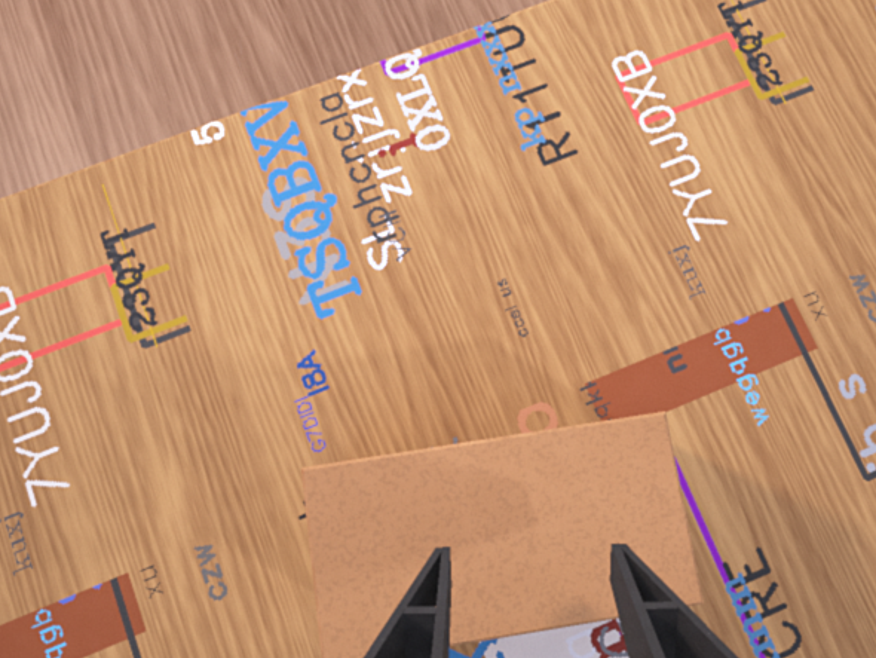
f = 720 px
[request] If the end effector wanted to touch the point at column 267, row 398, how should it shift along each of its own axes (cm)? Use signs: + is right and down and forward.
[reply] -8.3, -0.2, 8.9
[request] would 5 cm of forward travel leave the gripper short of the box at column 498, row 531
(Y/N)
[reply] N.
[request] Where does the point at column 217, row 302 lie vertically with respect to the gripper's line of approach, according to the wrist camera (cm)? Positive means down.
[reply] -3.3
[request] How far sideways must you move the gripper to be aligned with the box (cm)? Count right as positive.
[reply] -0.7
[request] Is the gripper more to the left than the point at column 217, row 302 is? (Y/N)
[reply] N.
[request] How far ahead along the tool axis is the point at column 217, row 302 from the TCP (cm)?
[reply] 10.3
